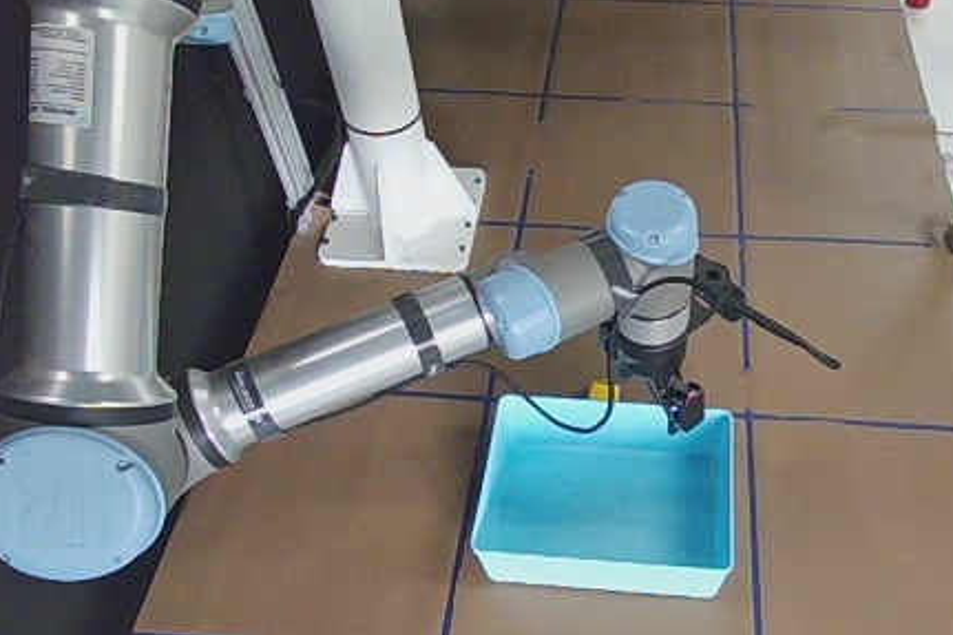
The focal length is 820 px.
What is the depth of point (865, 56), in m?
1.799
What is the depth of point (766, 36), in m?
1.856
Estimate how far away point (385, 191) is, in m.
1.349
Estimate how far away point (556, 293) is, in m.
0.668
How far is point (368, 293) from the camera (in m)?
1.386
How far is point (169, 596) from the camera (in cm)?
106.9
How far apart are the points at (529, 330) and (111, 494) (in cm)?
32.6
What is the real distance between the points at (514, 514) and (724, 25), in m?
1.345
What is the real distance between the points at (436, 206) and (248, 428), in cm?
80.3
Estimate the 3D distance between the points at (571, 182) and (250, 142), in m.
0.568
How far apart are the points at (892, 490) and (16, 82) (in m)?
1.169
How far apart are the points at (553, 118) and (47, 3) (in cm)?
122.2
